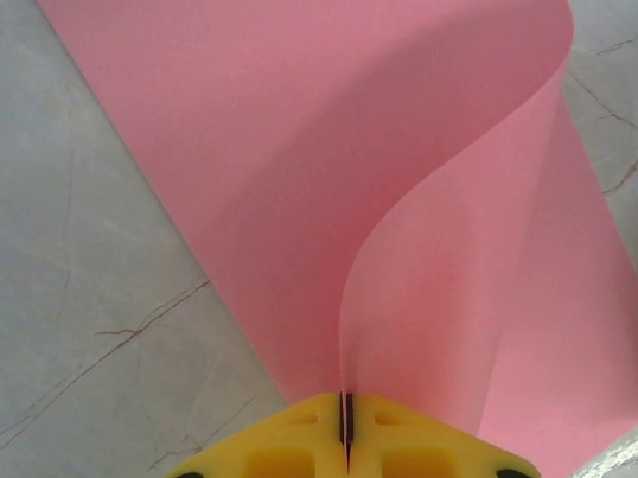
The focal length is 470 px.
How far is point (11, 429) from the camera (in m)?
0.092
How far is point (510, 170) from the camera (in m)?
0.112
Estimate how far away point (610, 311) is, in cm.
12.2
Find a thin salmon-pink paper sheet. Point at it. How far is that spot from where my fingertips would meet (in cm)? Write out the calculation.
Where the fingertips would meet: at (348, 420), depth ≈ 9.3 cm
Thin salmon-pink paper sheet: at (349, 131), depth ≈ 10.3 cm
Forward = object depth - fingertip depth = 10.3 - 9.3 = 1.0 cm
Right of the fingertips ≈ 0.0 cm
Down from the fingertips ≈ -6.0 cm
Straight-line distance = √(forward² + right² + down²) = √(1.0² + 0.0² + (-6.0)²) = 6.1 cm
